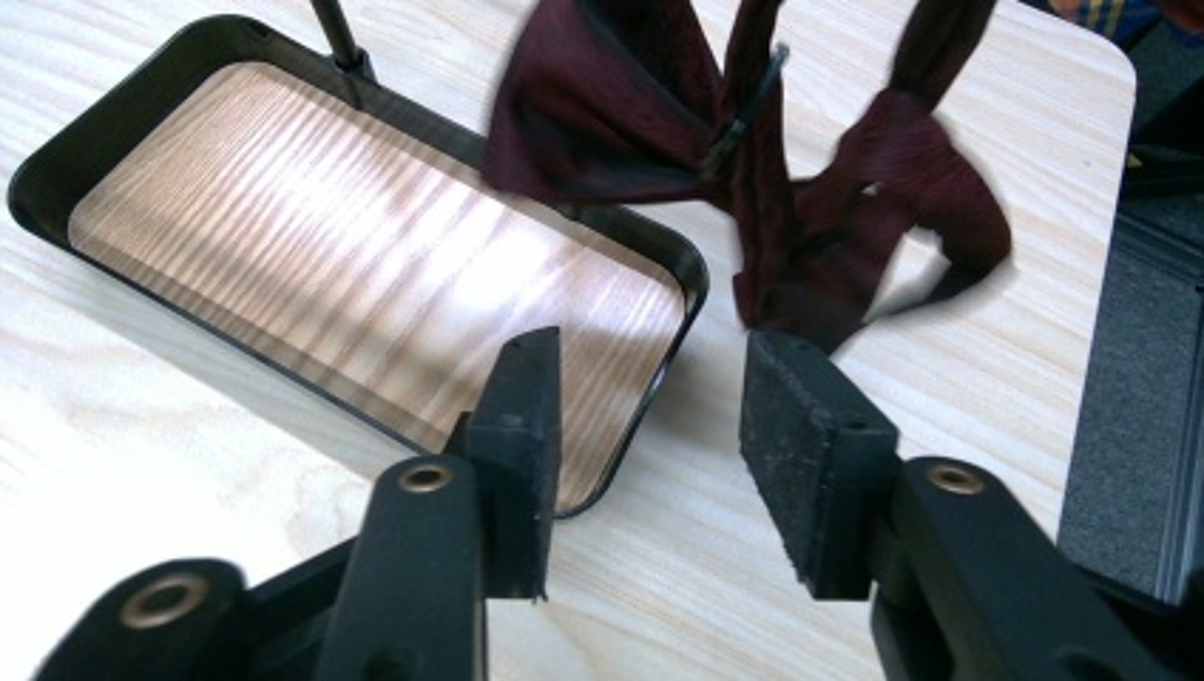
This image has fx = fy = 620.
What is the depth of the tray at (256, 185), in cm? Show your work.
Physical span ≈ 20.3 cm
Edge pixels: (90, 110), (652, 395)
Apparent span = √((652 − 90)² + (395 − 110)²) = 630 px
Distance = focal length × physical span ÷ apparent span = 620 × 20.3 ÷ 630 = 20.0 cm
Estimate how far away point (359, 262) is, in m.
0.206
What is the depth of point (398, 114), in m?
0.220
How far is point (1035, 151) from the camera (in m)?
0.265
